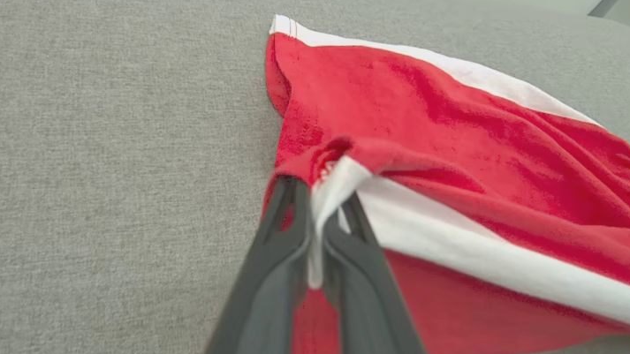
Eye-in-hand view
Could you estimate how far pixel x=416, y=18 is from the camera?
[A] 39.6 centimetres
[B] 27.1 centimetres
A
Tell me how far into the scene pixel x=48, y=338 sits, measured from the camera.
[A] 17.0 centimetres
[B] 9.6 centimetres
A
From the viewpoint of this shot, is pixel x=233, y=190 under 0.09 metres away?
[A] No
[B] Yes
A
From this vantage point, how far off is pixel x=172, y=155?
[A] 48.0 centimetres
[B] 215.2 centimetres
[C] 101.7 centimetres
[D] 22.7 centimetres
D
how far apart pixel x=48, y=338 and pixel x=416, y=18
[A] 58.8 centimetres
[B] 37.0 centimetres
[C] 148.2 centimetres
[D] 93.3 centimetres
B
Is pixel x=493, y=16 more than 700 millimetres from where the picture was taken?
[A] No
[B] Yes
A
